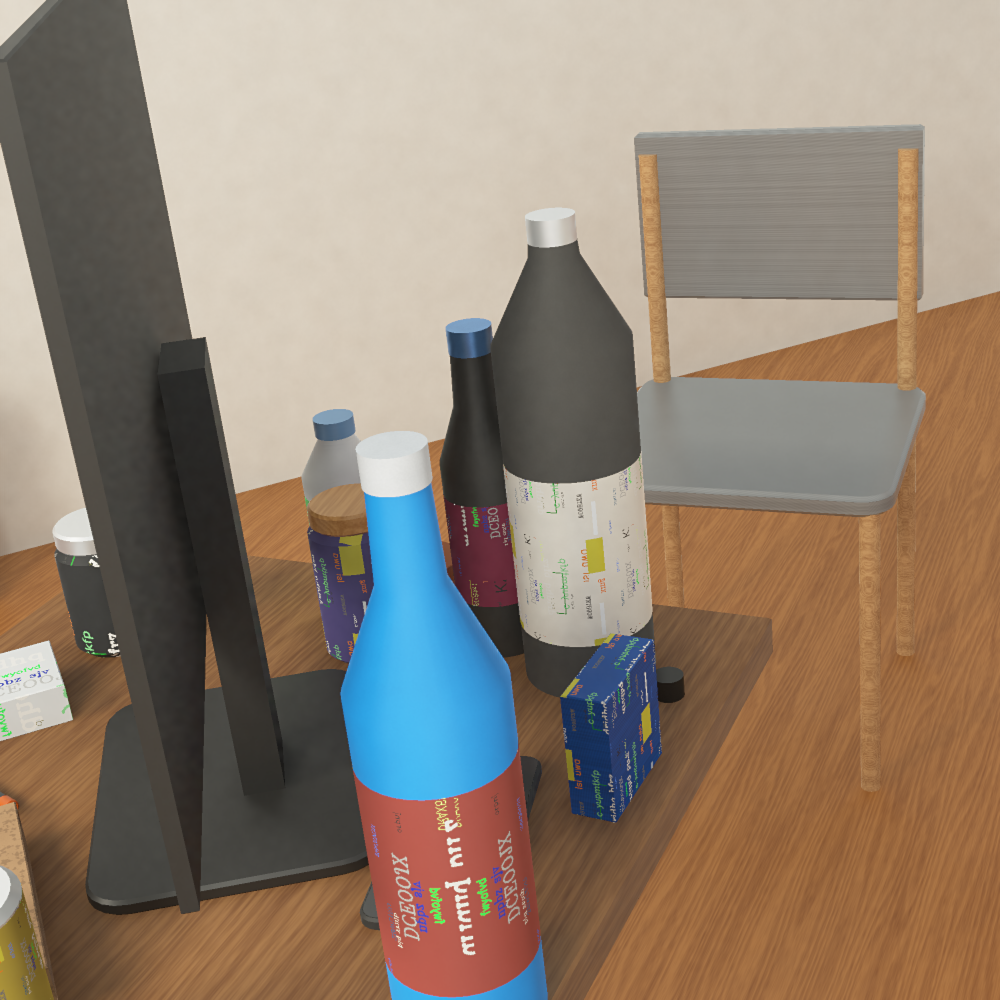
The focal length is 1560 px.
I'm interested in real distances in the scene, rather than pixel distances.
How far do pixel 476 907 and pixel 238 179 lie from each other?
266.9 centimetres

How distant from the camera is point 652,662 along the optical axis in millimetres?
918

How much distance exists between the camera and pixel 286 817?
35.93 inches

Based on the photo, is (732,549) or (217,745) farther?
(732,549)

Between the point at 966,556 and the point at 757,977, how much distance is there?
1162mm

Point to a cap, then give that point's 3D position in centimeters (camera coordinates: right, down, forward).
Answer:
(670, 684), at (10.9, 11.8, 99.5)

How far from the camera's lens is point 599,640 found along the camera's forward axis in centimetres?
99.6

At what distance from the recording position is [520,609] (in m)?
1.02

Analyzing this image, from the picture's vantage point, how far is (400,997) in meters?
0.74

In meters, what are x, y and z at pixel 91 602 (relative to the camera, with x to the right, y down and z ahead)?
(-0.291, 0.073, 1.108)

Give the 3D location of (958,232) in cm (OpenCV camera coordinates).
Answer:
(117.9, -68.8, 400.4)

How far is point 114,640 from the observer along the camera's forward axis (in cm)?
112.1

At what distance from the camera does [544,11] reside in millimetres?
3331

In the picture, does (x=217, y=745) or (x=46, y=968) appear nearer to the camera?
(x=46, y=968)

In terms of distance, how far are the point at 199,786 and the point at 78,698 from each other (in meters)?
0.39

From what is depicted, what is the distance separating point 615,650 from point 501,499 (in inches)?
6.38

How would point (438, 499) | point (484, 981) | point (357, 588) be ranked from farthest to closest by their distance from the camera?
1. point (438, 499)
2. point (357, 588)
3. point (484, 981)

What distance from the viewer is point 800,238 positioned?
2303 millimetres
